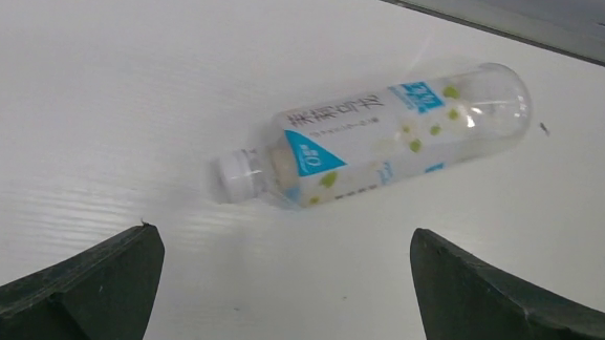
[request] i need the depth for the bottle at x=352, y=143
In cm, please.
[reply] 26.6 centimetres.
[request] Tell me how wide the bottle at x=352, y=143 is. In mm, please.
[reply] 58 millimetres.
